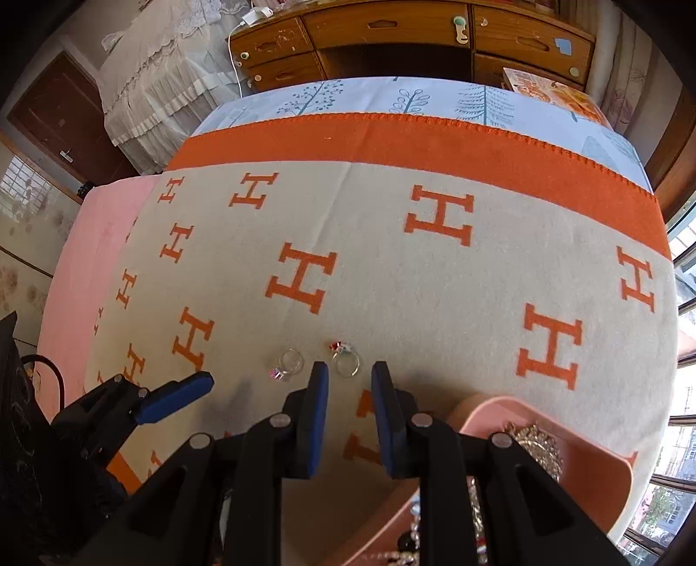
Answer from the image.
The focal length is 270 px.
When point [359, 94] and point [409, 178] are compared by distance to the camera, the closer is point [409, 178].
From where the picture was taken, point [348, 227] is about 19 cm away.
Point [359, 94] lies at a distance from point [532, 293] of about 28 cm.
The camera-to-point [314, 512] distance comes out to 13 cm.
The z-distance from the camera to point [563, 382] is 12 cm.
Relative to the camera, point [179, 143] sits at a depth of 107 cm.
